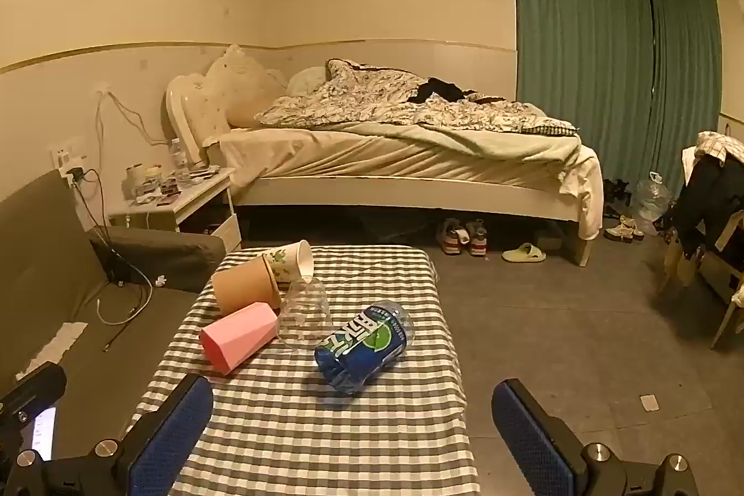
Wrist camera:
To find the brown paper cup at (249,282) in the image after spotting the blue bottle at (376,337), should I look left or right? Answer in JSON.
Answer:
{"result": "left"}
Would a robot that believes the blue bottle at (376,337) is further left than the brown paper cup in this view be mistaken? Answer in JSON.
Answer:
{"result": "yes"}
